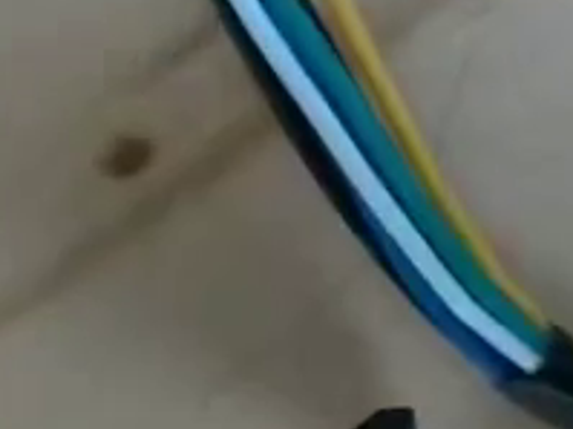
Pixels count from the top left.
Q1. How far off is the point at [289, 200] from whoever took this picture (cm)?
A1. 11 centimetres

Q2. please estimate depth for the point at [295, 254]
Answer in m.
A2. 0.11 metres

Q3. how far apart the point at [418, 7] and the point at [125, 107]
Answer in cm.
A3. 3 centimetres

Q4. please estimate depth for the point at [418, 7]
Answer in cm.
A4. 11 centimetres

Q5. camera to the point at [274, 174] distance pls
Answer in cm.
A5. 11 centimetres

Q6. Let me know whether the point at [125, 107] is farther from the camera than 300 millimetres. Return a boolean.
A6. False

